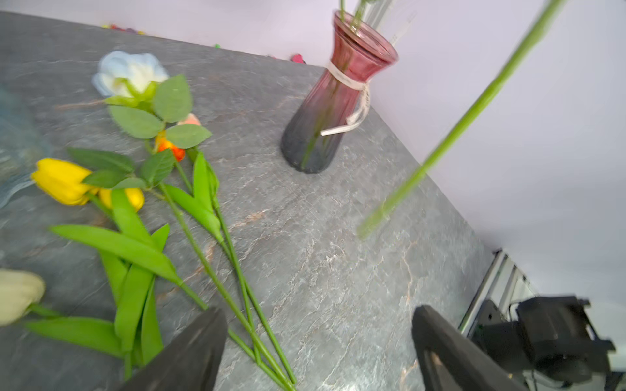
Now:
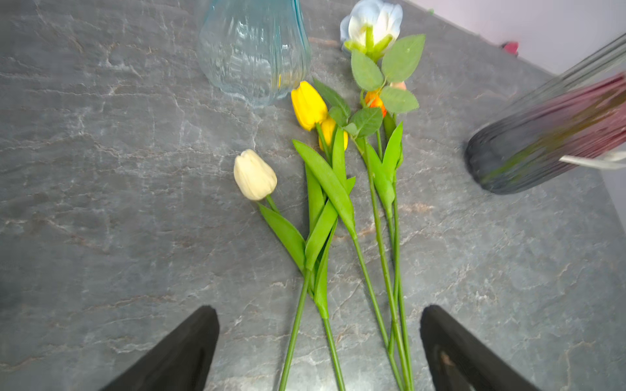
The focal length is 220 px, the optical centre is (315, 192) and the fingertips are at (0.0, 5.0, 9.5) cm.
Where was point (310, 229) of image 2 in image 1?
[116, 308]
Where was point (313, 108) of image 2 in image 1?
[68, 182]
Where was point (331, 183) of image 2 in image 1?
[125, 248]
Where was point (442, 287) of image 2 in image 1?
[295, 271]
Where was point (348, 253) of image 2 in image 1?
[186, 301]
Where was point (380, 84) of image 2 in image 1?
[159, 128]
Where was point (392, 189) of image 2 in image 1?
[214, 216]
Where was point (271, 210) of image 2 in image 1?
[47, 320]
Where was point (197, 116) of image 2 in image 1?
out of view
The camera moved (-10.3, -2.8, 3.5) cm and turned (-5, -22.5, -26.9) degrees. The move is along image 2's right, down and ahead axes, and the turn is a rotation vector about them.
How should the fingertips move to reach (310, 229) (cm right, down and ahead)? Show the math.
Same point in image 1: (116, 308)
Lens distortion: small
Corrected for the turn = (116, 308) rotated by (5, 22.5, 26.9) degrees = (220, 203)
Parallax in x = 220 − 310 = -90 px
Pixels from centre = 220 − 315 = -95 px
Depth = (focal length × move right − pixels from centre × move ahead) / parallax = (220 × (-10.3) − (-95) × 3.5) / (-90) = (-2266 − (-332.5)) / (-90) = -1933.5 / (-90) = 21.5 cm
Right of the camera ≈ -0.5 cm
Down from the camera ≈ 3.4 cm
From the fingertips = (right, down, depth) − fingertips = (-0.5, 3.4, 21.5) − (0.0, 5.0, 9.5) = (-0.5, -1.6, 12.0) cm
If I closed now, would that point be between the fingertips? no
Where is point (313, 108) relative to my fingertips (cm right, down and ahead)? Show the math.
Same point in image 1: (68, 182)
Lens distortion: small
Corrected for the turn = (68, 182) rotated by (5, 22.5, 26.9) degrees = (229, 100)
Parallax in x = 229 − 313 = -84 px
Pixels from centre = 229 − 315 = -86 px
Depth = (focal length × move right − pixels from centre × move ahead) / parallax = (220 × (-10.3) − (-86) × 3.5) / (-84) = (-2266 − (-301)) / (-84) = -1965 / (-84) = 23.4 cm
Right of the camera ≈ -0.2 cm
Down from the camera ≈ -8.4 cm
From the fingertips = (right, down, depth) − fingertips = (-0.2, -8.4, 23.4) − (0.0, 5.0, 9.5) = (-0.2, -13.4, 13.9) cm
If I closed now, would that point be between the fingertips? no
